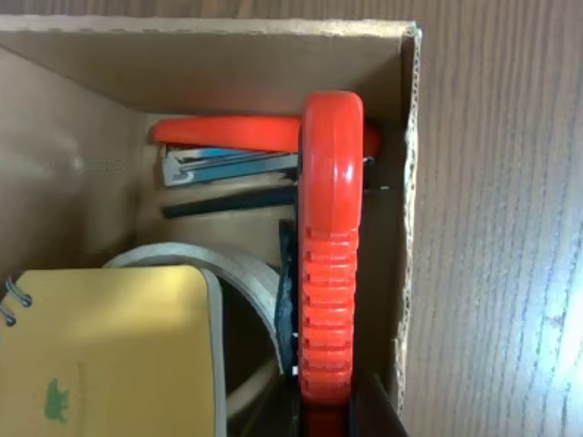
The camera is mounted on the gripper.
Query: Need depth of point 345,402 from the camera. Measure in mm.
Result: Estimated at 79 mm.
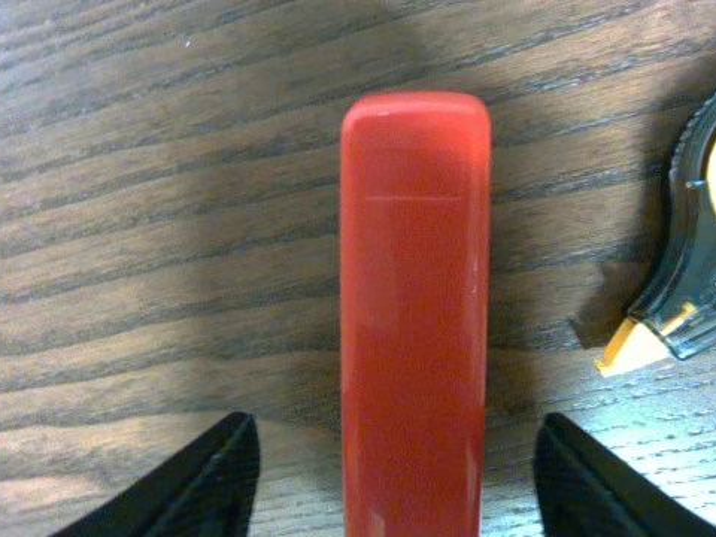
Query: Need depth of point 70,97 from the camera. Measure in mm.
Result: Estimated at 118 mm.
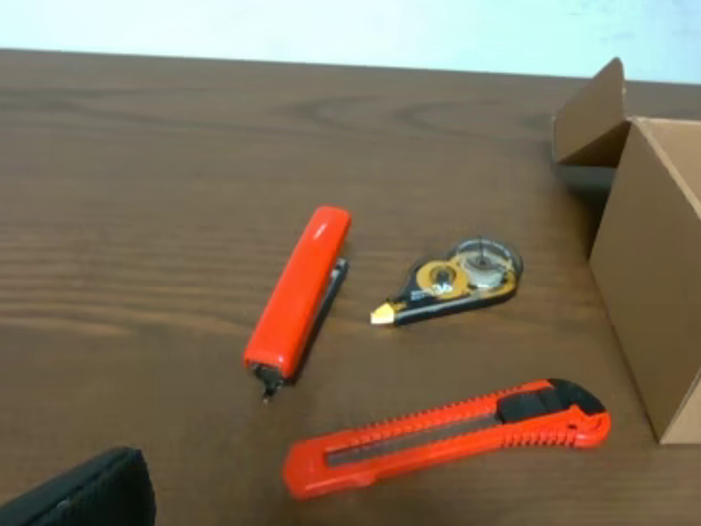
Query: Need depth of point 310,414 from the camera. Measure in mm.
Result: Estimated at 288 mm.
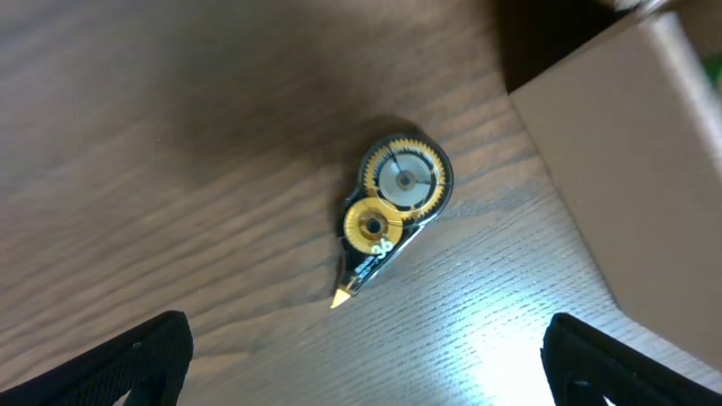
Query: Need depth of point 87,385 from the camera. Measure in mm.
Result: Estimated at 62 mm.
